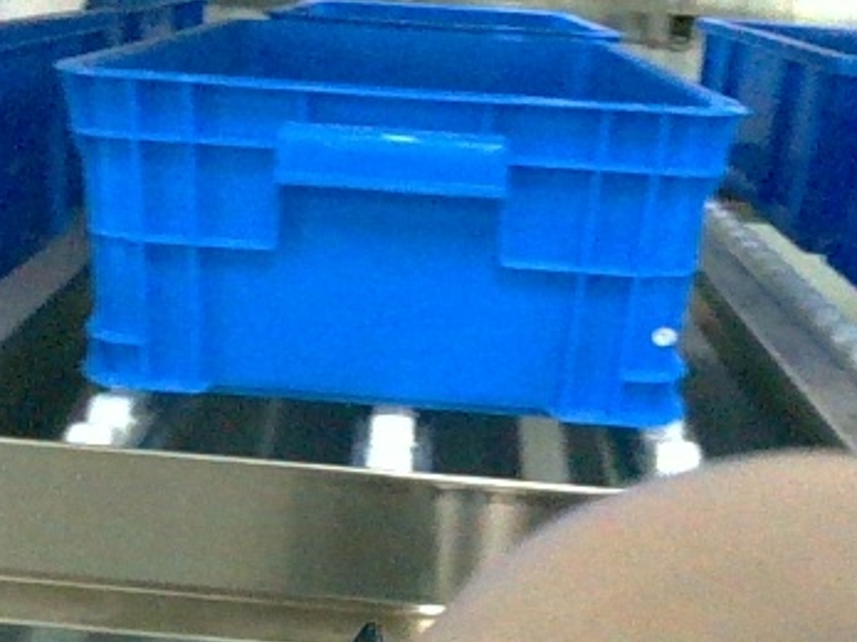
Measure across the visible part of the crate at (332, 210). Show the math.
Real size ≈ 28.6 cm
Opposite edges: (90, 193), (696, 238)
Apparent size = √((696 − 90)² + (238 − 193)²) = 608 px
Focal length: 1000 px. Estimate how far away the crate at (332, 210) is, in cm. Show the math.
Depth = focal length × real size ÷ apparent size = 1000 × 28.6 ÷ 608 = 47.0 cm
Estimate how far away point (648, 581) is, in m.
0.077
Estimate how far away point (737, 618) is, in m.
0.072
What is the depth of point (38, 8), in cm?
75.5
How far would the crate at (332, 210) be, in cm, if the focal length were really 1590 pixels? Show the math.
Depth = focal length × real size ÷ apparent size = 1590 × 28.6 ÷ 608 = 74.8 cm
